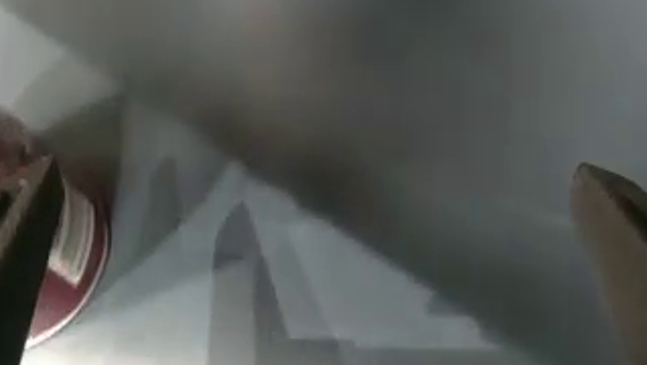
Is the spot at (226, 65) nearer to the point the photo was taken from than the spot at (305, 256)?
No
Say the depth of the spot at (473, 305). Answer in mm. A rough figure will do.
The spot at (473, 305) sits about 209 millimetres away.
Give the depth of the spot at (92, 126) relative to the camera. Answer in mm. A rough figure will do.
The depth is 240 millimetres.
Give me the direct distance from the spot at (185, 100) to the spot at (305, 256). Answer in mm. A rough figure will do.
76 millimetres
